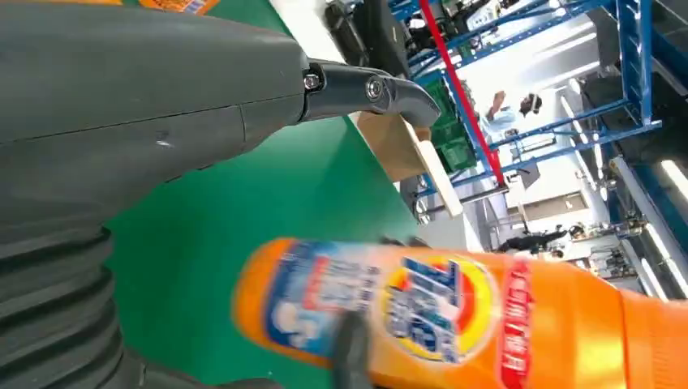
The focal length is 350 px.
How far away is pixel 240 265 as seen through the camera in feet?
1.489
